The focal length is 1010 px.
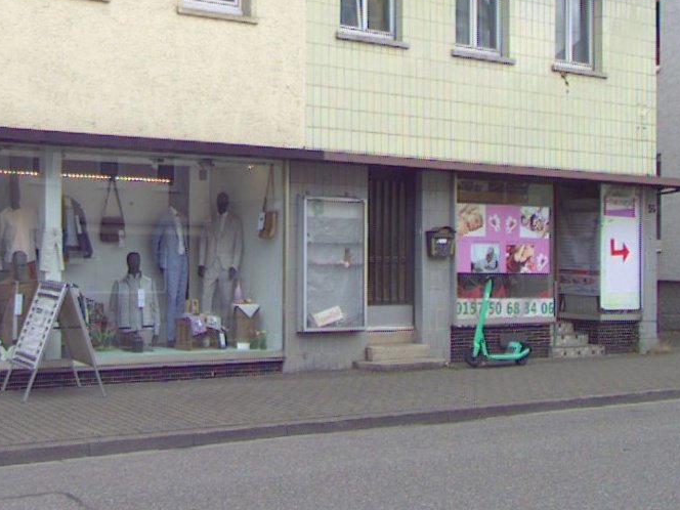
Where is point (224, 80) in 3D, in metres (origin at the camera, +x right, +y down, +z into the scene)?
(-1.35, -1.97, 11.82)

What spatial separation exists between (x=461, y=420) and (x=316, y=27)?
18.1ft

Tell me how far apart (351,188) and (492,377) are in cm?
289

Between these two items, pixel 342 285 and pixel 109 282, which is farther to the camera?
pixel 342 285

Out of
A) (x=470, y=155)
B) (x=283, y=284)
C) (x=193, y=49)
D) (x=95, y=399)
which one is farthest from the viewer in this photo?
(x=470, y=155)

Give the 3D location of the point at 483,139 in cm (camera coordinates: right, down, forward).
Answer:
(194, -154, 1470)

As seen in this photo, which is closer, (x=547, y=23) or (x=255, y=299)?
(x=255, y=299)

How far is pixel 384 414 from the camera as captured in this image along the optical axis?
961 cm

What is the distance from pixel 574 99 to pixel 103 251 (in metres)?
7.57

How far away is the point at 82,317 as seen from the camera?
12.0 meters

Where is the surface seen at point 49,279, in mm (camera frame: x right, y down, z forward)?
(-2848, 236, 9659)

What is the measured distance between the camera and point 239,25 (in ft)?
39.2

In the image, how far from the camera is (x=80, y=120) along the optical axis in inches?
395

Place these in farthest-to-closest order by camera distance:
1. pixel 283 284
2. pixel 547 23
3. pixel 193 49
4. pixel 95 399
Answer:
pixel 547 23, pixel 283 284, pixel 193 49, pixel 95 399

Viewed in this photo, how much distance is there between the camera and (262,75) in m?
12.2

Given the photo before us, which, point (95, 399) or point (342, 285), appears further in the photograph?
point (342, 285)

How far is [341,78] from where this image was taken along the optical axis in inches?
512

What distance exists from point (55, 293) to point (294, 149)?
148 inches

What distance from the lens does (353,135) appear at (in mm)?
13156

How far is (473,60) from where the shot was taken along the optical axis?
14.5m

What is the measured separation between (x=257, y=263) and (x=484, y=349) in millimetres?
3484

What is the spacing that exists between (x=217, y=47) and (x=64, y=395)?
4617 millimetres

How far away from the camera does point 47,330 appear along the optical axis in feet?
34.1
